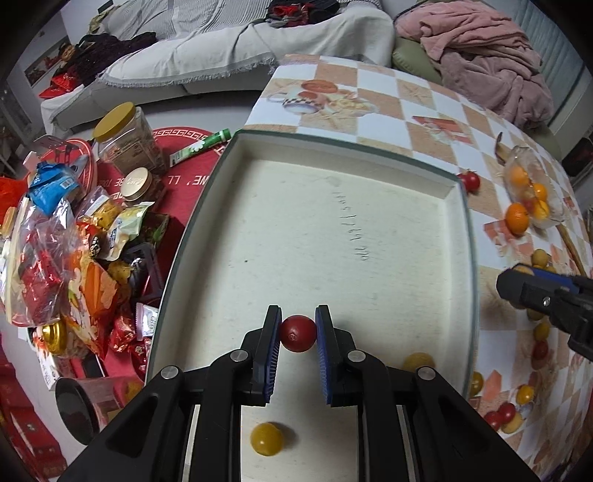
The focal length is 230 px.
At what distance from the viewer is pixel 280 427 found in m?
0.124

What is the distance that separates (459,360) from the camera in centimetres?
12.4

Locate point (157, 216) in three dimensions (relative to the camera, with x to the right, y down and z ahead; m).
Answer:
(-0.240, -0.063, 0.332)

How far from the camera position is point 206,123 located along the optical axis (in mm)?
1000

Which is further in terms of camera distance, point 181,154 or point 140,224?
point 181,154

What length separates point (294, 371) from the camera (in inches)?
5.46

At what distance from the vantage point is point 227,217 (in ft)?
0.587

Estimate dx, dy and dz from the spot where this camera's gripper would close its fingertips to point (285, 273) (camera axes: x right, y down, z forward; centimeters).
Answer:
(-0.9, -2.1, 3.3)

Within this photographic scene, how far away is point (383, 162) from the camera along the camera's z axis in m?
0.180

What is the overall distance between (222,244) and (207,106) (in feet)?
4.274

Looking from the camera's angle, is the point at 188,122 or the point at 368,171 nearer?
the point at 368,171

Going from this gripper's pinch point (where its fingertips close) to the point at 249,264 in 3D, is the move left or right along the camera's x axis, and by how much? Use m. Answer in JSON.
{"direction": "left", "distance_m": 0.036}

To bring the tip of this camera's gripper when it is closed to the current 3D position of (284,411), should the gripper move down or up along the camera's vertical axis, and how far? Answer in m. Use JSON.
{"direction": "down", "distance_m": 0.073}

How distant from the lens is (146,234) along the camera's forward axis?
313mm

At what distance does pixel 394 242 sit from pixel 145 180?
43.1 centimetres

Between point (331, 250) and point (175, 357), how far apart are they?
141mm

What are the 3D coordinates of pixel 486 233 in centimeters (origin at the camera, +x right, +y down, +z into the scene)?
(20.3, -2.2, 18.5)

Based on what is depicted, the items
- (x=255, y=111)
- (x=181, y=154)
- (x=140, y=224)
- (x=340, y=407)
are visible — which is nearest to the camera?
(x=340, y=407)

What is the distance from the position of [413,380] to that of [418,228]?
14.6 cm

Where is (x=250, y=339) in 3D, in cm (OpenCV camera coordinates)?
(-2.1, 3.8, 9.4)

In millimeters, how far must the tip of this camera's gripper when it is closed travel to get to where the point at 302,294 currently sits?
28

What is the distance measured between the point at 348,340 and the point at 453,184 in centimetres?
17.8

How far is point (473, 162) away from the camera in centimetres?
22.2

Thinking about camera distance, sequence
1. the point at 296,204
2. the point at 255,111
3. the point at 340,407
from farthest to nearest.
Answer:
the point at 255,111 → the point at 296,204 → the point at 340,407

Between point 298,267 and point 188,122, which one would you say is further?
point 188,122

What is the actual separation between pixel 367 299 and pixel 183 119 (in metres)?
1.380

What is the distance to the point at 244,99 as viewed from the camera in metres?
1.053
